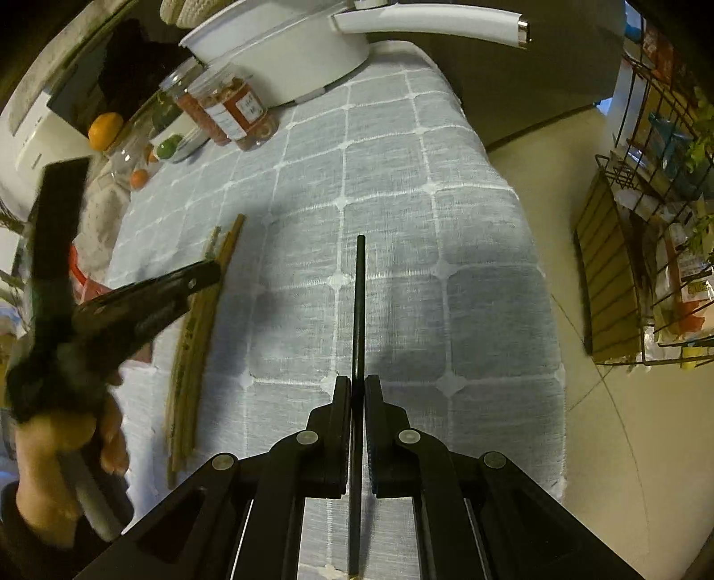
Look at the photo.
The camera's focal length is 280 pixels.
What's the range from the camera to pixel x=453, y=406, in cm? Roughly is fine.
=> ~14 cm
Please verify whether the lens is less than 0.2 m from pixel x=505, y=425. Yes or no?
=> Yes
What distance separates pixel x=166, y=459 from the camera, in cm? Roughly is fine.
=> ~20 cm
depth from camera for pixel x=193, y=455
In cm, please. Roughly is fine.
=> ~19 cm
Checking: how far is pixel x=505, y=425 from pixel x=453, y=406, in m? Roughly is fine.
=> ~0.03 m
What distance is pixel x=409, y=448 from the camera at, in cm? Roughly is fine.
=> ~7 cm
